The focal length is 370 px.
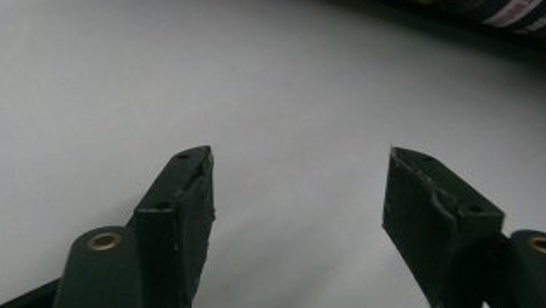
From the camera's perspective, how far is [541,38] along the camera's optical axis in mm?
187

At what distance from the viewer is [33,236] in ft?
0.344

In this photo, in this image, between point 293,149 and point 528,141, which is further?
point 528,141

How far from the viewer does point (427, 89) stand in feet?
0.566

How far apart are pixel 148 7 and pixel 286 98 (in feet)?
0.256

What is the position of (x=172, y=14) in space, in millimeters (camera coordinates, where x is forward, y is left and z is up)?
(168, 46, 64)

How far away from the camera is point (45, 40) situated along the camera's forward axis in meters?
0.146

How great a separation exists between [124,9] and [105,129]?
0.219 ft

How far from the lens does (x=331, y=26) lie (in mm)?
185

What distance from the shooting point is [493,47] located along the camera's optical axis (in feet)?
0.665

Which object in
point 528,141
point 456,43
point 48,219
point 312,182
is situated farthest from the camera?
point 456,43

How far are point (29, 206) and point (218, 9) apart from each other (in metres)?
0.118

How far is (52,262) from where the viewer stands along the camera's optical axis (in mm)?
102

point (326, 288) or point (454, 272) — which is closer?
point (454, 272)

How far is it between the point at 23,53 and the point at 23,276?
3.45 inches

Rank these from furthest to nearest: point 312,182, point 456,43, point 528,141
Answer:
point 456,43 > point 528,141 > point 312,182

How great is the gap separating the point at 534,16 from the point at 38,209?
214 millimetres

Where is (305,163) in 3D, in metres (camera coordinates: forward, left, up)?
(0.138, -0.012, -0.003)

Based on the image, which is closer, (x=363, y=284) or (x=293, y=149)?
(x=363, y=284)

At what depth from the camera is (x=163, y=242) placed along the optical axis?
0.200ft

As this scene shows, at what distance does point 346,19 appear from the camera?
0.624ft

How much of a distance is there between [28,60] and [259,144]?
0.094 m

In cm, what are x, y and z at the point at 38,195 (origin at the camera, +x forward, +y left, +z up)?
(11.1, 7.2, -1.3)
